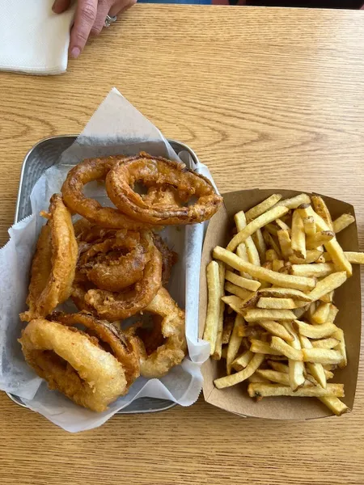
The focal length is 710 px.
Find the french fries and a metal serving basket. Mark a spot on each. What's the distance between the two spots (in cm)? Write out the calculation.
French fries: at (281, 301), depth ≈ 60.3 cm
Metal serving basket: at (23, 210), depth ≈ 64.0 cm
Gap in the image plane ≈ 23.9 cm
Depth gap = 64.0 − 60.3 = 3.7 cm
Straight-line distance = √(gap in the image plane² + depth gap²) = √(23.9² + 3.7²) = 24.2 cm
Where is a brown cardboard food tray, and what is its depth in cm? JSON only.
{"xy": [343, 320], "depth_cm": 64.9}
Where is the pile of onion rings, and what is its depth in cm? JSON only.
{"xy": [112, 279], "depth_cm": 60.8}
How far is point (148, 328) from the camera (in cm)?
65.6
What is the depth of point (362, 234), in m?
0.680
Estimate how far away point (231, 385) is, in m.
0.615
